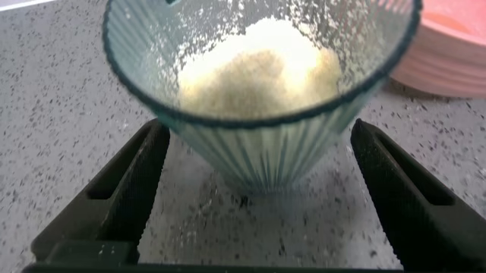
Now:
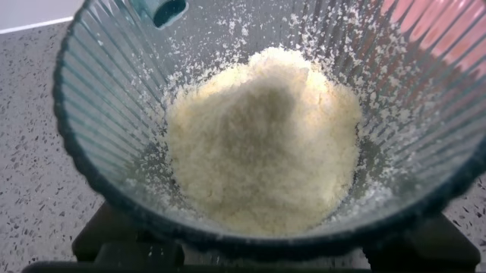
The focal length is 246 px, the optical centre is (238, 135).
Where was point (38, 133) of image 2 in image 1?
[52, 98]
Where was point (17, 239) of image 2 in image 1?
[42, 185]
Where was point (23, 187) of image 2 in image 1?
[42, 143]
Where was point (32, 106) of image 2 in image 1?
[44, 74]
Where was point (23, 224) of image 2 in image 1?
[46, 173]
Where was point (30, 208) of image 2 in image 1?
[50, 160]
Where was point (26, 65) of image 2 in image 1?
[35, 37]
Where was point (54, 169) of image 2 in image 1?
[69, 127]
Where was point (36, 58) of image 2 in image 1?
[44, 30]
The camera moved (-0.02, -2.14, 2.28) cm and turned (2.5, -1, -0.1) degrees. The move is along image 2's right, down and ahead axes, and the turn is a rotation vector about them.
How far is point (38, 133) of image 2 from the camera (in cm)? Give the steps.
In image 1: (52, 98)
Lens distortion: small
Without the rotation = (52, 98) rotated by (-2.5, 1, 0.1) degrees = (60, 109)
Shift in y = 109 − 133 = -24 px
Pixels from centre = 109 − 135 = -26 px
Depth = (focal length × move down − pixels from centre × move ahead) ÷ shift = (246 × (-2.14) − (-26) × 2.28) ÷ (-24) = (-526.44 − (-59.28)) ÷ (-24) = -467.16 ÷ (-24) = 19.5 cm
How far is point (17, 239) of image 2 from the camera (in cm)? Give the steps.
In image 1: (42, 185)
Lens distortion: small
Without the rotation = (42, 185) rotated by (-2.5, 1, 0.1) degrees = (47, 195)
Shift in y = 195 − 239 = -44 px
Pixels from centre = 195 − 135 = 60 px
Depth = (focal length × move down − pixels from centre × move ahead) ÷ shift = (246 × (-2.14) − 60 × 2.28) ÷ (-44) = (-526.44 − 136.8) ÷ (-44) = -663.24 ÷ (-44) = 15.1 cm
